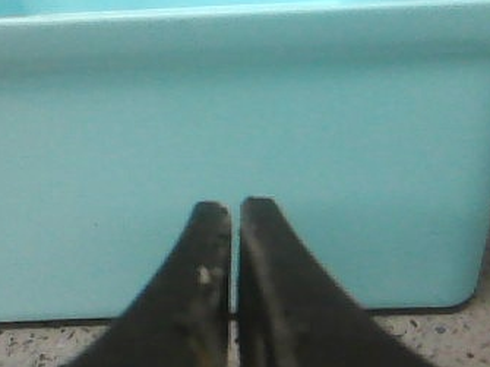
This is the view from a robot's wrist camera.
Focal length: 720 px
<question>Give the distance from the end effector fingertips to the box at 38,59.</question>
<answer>Around 9.2 cm</answer>
